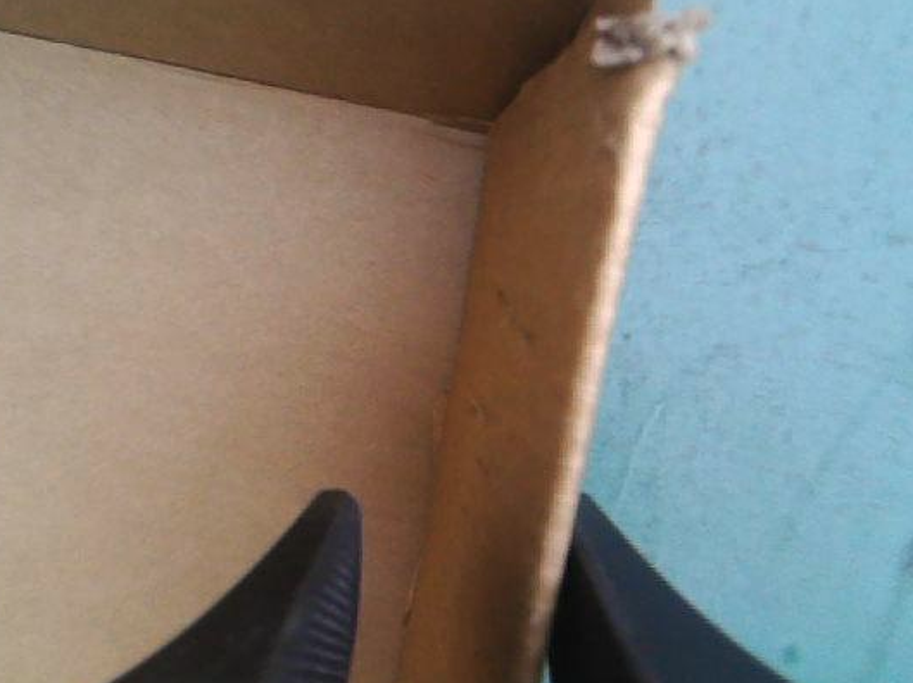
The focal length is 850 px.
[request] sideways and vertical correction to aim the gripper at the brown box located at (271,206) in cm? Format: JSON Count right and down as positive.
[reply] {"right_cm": -3.8, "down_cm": -3.5}
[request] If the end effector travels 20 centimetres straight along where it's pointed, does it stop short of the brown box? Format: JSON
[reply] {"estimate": false}
